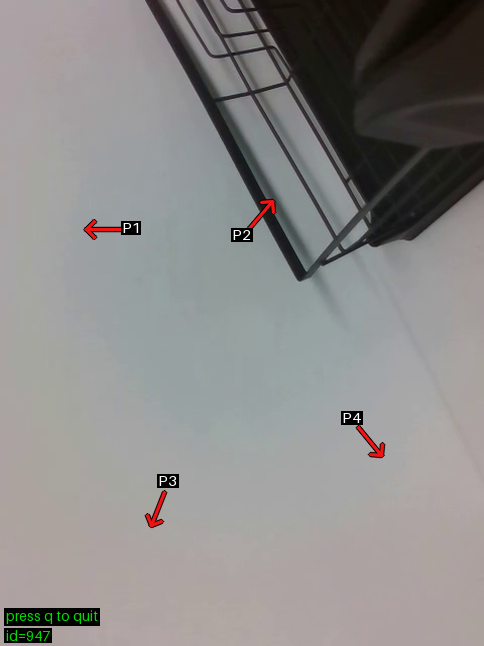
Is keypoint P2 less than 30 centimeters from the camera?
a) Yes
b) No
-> b) No
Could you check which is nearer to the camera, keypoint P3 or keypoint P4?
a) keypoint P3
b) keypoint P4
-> a) keypoint P3
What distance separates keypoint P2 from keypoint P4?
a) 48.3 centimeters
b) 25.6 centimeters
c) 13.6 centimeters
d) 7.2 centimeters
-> b) 25.6 centimeters
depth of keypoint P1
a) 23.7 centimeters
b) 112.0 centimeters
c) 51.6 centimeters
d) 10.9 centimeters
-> c) 51.6 centimeters
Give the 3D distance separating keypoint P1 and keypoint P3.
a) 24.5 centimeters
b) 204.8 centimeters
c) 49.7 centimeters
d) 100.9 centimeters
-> a) 24.5 centimeters
